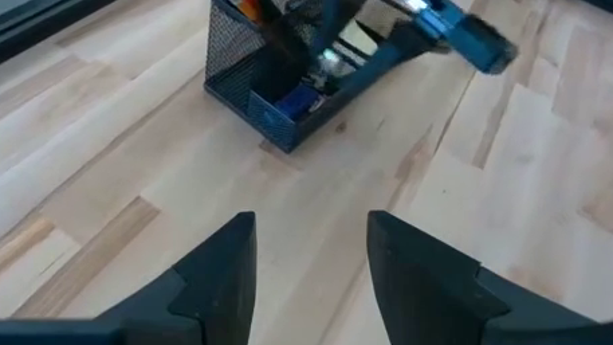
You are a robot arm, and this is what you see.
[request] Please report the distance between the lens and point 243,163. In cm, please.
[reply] I'd say 33.8 cm.
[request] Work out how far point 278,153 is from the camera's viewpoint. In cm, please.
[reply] It's 34.8 cm away.
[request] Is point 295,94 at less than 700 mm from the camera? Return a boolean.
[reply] true
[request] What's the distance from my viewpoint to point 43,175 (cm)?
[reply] 30.6 cm or so.
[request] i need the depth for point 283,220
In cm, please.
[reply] I'd estimate 31.6 cm.
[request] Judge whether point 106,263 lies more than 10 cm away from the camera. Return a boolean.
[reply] true
